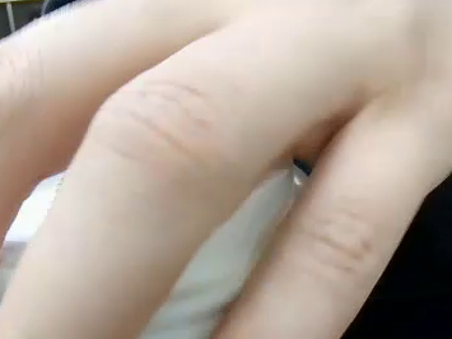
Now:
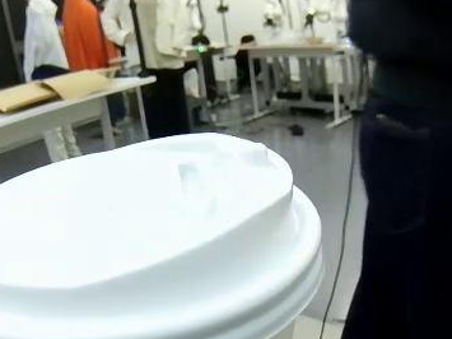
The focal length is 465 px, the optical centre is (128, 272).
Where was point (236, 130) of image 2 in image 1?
hidden
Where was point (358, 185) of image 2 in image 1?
hidden
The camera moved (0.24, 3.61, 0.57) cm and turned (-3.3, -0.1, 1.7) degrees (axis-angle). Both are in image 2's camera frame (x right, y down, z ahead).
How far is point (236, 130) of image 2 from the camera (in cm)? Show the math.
Match in image 1: hidden, so can't triangulate
Depth by eye ~ 433.2 cm
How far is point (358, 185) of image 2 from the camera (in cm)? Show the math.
Match in image 1: hidden, so can't triangulate
Depth by eye ~ 273.6 cm
